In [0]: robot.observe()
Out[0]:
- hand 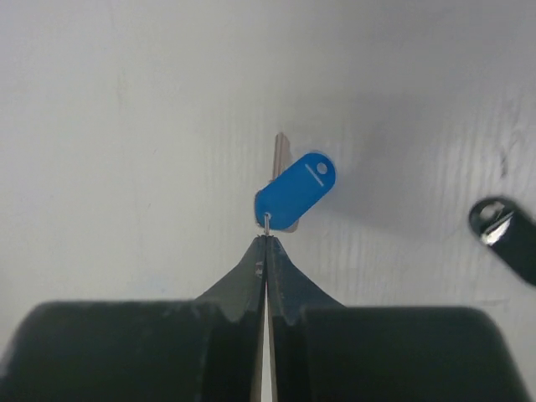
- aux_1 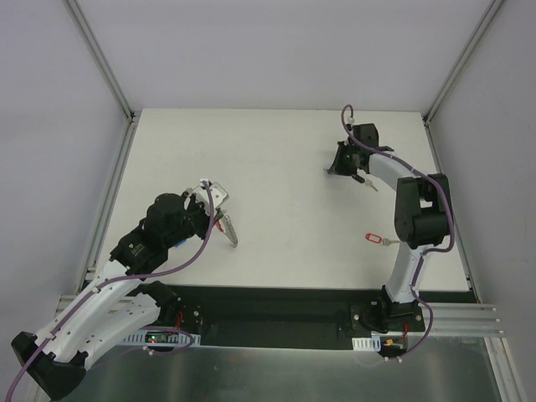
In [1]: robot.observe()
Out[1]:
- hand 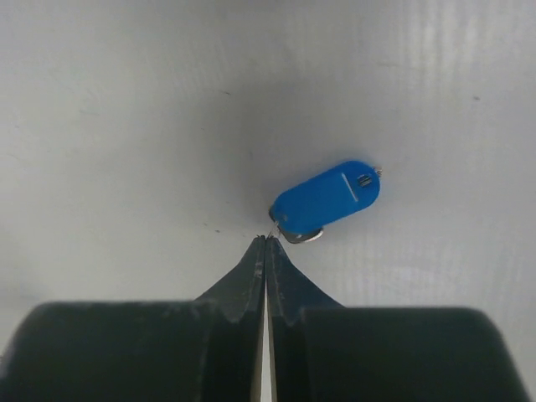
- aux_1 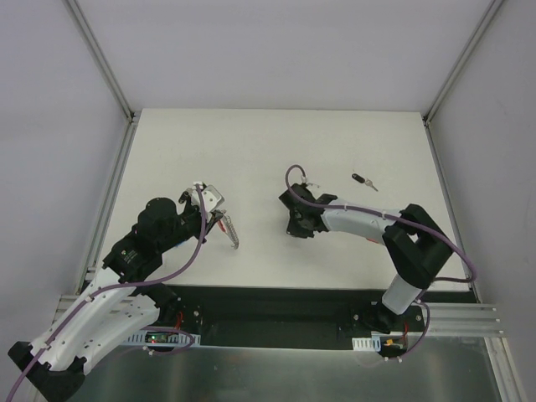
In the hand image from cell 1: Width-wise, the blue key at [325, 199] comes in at 2 centimetres.
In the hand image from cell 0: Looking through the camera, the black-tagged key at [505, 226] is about 15 centimetres away.
